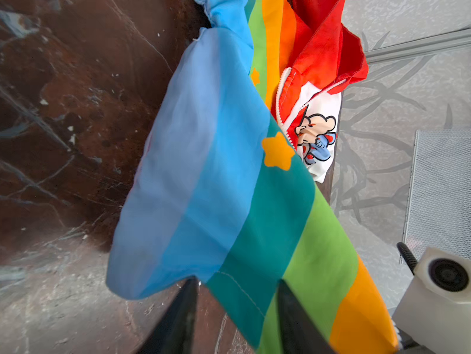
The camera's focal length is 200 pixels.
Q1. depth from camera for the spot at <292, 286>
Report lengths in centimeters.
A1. 10.9

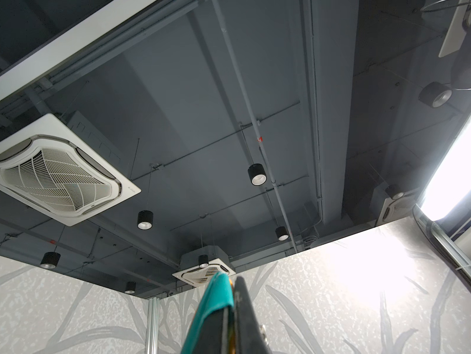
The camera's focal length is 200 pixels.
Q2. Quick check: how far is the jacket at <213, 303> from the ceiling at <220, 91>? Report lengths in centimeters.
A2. 249.1

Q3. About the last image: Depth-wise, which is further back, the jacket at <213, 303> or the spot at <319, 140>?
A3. spot at <319, 140>

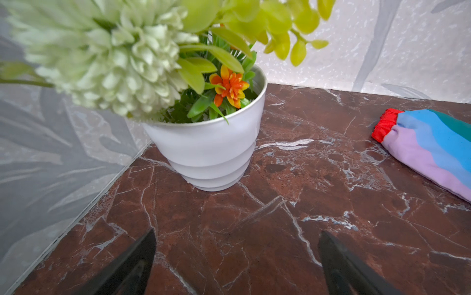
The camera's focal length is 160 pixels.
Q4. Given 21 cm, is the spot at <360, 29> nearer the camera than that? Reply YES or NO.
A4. NO

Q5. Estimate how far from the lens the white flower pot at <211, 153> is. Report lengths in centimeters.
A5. 14.1

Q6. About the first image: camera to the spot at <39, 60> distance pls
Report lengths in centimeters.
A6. 10.1

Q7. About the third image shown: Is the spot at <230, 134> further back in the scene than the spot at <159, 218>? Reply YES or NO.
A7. NO

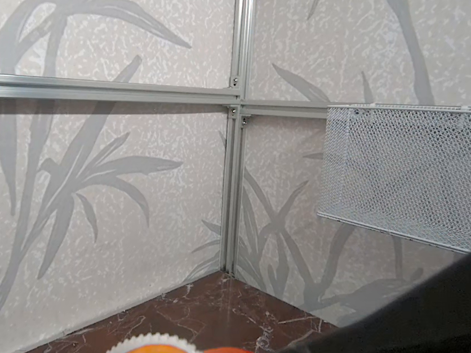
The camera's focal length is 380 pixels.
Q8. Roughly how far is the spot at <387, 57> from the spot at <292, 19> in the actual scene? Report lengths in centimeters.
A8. 20.6

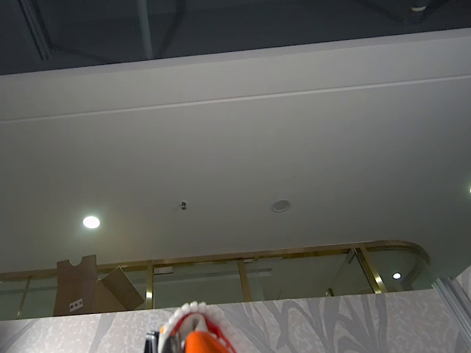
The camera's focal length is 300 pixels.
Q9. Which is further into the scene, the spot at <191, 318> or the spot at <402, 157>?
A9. spot at <402, 157>

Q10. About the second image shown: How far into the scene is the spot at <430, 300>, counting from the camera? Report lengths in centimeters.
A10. 58.5

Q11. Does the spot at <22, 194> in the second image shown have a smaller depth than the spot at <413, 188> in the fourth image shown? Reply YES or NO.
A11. NO

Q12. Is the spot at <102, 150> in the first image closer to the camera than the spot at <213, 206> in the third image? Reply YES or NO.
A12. YES

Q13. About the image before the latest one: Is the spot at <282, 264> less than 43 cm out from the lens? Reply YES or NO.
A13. NO

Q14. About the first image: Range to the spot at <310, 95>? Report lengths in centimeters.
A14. 26.3

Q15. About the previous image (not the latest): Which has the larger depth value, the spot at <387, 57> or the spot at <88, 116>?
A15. spot at <387, 57>

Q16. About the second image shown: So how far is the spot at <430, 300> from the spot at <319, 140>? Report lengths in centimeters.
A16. 214.7

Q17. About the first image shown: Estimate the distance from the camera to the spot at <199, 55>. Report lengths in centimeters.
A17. 12.5

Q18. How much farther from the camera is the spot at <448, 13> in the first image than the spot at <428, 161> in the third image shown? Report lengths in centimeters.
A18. 30.6

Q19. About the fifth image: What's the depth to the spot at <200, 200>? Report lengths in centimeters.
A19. 212.1

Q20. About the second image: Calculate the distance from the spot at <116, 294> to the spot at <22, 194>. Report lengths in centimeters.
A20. 182.0

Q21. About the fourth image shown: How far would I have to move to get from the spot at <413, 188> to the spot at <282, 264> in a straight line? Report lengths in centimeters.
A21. 31.3

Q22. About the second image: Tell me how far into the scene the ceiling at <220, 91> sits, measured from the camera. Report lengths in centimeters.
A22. 235.3

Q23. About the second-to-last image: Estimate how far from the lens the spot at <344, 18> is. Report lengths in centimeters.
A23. 76.0

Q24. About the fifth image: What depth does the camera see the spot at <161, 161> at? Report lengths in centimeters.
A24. 180.8

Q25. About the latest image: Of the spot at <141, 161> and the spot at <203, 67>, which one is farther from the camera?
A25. spot at <141, 161>

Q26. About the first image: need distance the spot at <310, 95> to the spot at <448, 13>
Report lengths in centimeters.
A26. 59.3

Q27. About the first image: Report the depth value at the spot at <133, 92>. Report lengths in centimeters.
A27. 13.9

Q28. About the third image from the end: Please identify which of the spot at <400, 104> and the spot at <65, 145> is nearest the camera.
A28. spot at <65, 145>

